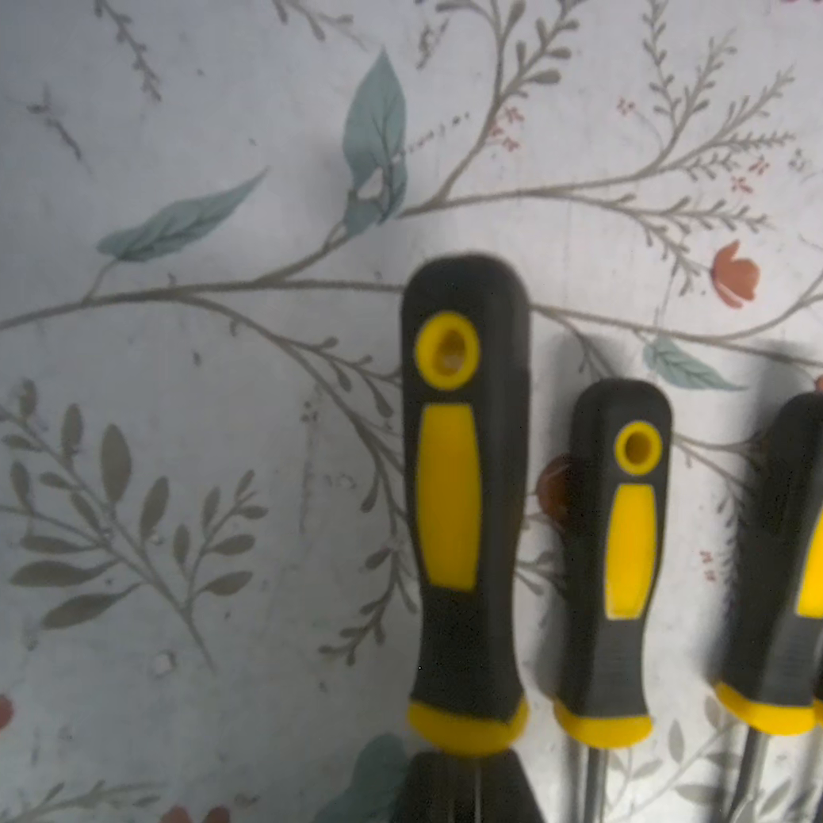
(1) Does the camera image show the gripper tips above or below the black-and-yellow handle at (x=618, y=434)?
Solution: Below
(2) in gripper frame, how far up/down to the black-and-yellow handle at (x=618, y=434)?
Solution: Up by 2.1 inches
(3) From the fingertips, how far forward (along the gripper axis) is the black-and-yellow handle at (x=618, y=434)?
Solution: About 0.8 inches
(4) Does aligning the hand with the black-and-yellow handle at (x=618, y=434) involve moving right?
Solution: Yes
